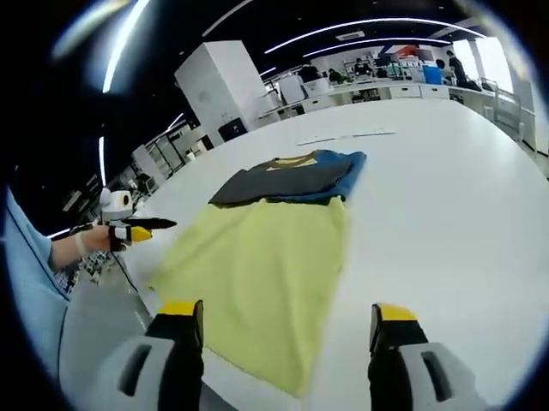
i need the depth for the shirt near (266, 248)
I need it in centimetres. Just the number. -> 22.4
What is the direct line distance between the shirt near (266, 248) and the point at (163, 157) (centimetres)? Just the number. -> 635.5
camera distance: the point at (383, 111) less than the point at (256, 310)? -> no
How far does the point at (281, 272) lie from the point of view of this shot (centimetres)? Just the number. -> 18.7
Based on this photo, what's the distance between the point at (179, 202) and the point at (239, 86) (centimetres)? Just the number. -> 266.5
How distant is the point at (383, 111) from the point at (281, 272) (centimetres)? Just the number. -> 67.4
